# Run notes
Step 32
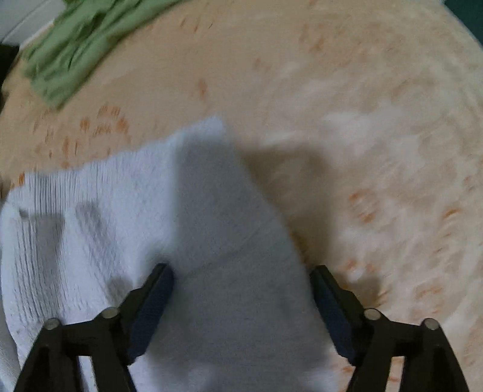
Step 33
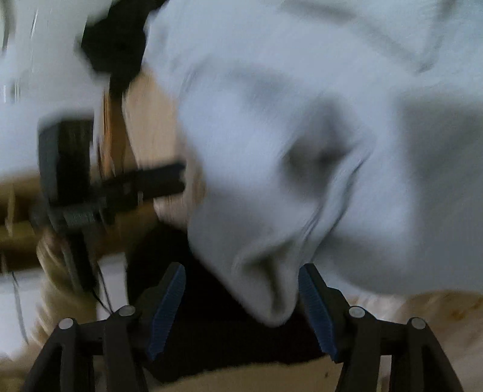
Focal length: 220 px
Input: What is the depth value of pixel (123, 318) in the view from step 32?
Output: Pixel (123, 318) in the view from step 32 is at a depth of 0.06 m.
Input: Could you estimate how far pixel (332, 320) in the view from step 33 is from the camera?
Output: Relative to the camera, pixel (332, 320) in the view from step 33 sits at a depth of 0.06 m.
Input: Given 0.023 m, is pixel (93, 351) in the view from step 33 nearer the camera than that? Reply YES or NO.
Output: NO
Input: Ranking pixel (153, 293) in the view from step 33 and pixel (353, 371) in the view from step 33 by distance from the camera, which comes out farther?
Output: Measured from the camera, the farther of pixel (153, 293) in the view from step 33 and pixel (353, 371) in the view from step 33 is pixel (153, 293) in the view from step 33.
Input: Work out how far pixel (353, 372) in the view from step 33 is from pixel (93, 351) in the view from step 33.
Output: The Euclidean distance from pixel (353, 372) in the view from step 33 to pixel (93, 351) in the view from step 33 measures 0.07 m.
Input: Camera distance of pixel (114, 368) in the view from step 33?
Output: By my estimate, pixel (114, 368) in the view from step 33 is 0.04 m from the camera.
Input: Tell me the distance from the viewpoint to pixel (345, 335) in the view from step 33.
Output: From where the picture was taken, pixel (345, 335) in the view from step 33 is about 0.06 m away.
